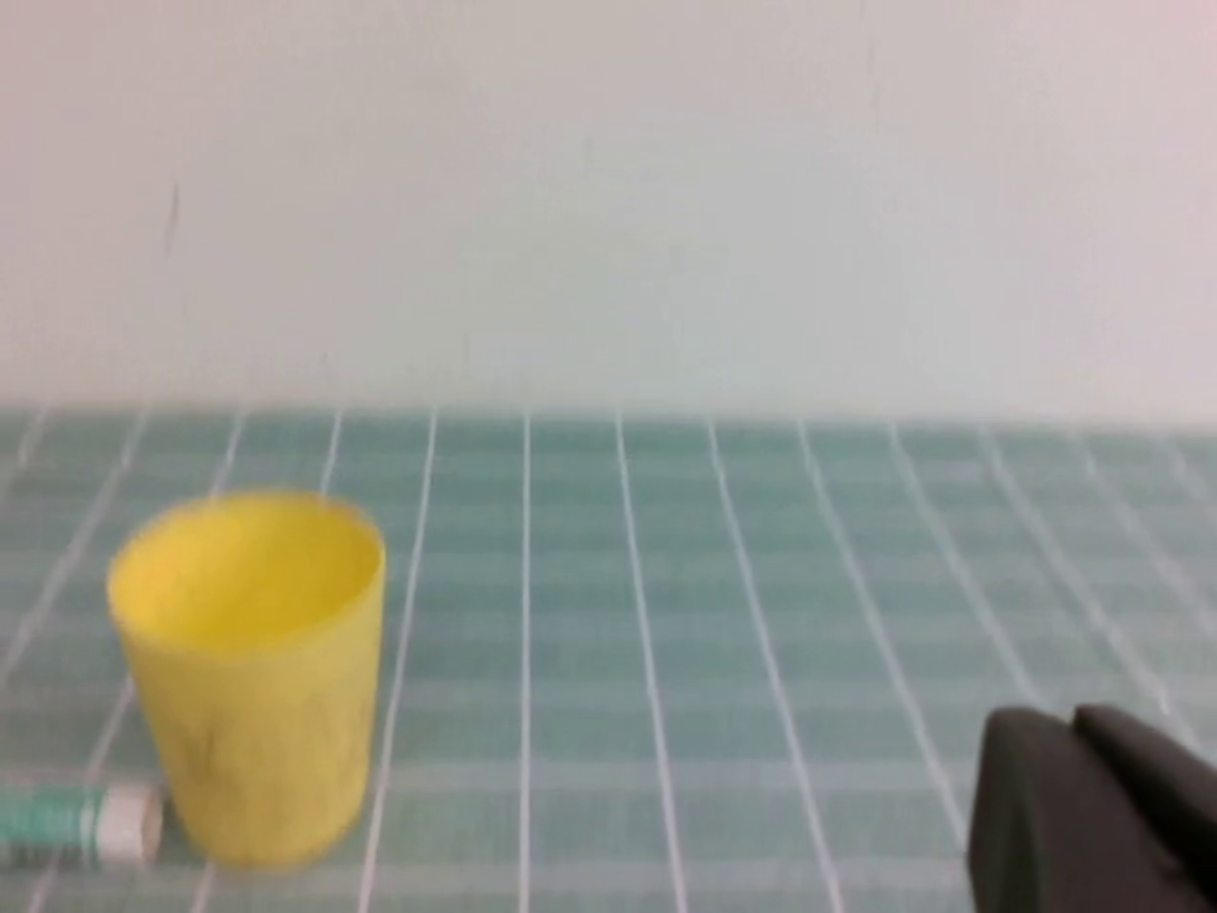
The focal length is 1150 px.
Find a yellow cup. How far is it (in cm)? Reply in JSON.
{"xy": [253, 666], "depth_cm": 32.2}
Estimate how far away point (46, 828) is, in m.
0.357
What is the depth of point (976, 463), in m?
0.613
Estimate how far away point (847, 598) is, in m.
0.505
